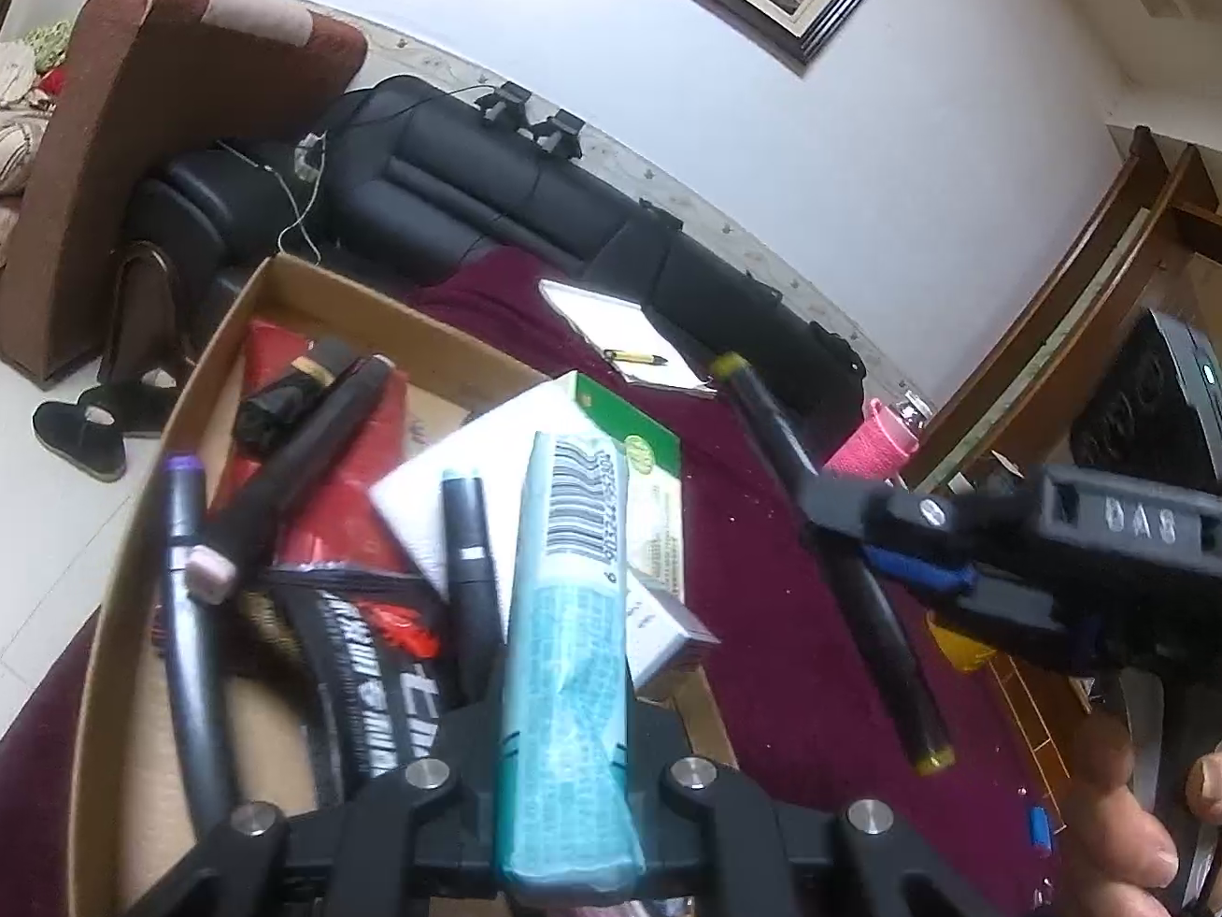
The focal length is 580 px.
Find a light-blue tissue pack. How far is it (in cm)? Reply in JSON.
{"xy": [565, 676], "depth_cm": 9.2}
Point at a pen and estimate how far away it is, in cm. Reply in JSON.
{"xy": [634, 359], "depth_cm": 59.8}
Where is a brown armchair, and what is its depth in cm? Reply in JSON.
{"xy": [126, 162], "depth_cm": 71.8}
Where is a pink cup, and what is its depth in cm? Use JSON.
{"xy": [878, 437], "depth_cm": 67.7}
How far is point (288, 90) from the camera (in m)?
1.044
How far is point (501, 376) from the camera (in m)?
0.319
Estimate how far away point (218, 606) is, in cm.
12.1
